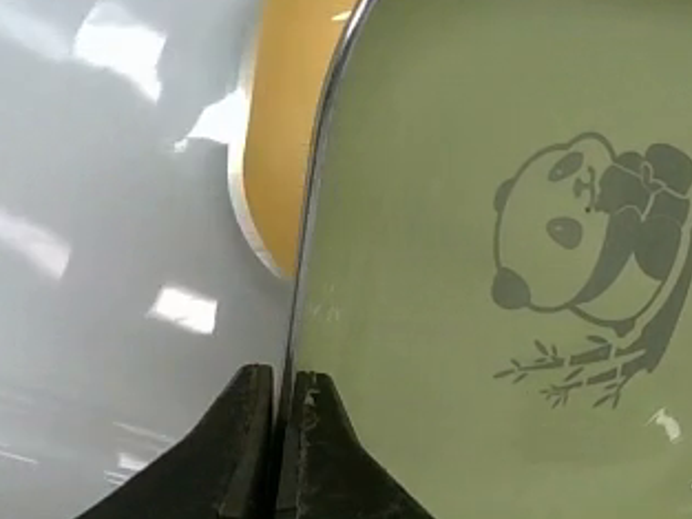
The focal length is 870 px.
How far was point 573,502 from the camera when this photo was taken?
0.187 metres

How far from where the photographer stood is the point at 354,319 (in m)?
0.166

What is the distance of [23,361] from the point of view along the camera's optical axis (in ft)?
1.001

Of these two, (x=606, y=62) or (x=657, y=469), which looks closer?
(x=606, y=62)

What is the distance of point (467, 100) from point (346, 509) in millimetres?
99

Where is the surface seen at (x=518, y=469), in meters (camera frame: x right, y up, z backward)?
(0.036, -0.045, -0.184)

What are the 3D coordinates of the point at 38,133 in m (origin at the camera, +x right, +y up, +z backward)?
(-0.110, 0.045, -0.308)

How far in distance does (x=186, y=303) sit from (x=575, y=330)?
0.548 ft

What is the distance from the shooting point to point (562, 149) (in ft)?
0.563

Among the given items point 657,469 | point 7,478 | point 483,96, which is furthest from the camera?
point 7,478

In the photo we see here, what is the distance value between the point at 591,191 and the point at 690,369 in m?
0.049

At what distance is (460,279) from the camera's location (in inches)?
6.76

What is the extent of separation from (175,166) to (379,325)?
0.165 metres

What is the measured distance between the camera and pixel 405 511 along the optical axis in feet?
0.278

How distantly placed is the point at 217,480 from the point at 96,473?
0.765 ft

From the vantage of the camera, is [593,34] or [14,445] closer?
[593,34]

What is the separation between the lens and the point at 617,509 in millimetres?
189

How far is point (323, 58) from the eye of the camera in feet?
0.995

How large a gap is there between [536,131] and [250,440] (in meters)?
0.093

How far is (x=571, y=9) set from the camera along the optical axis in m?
0.166

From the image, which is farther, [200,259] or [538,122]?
[200,259]

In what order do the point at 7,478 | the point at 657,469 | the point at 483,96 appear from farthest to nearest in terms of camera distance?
the point at 7,478, the point at 657,469, the point at 483,96

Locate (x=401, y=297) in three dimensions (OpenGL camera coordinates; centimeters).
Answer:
(1.1, -0.7, -16.9)
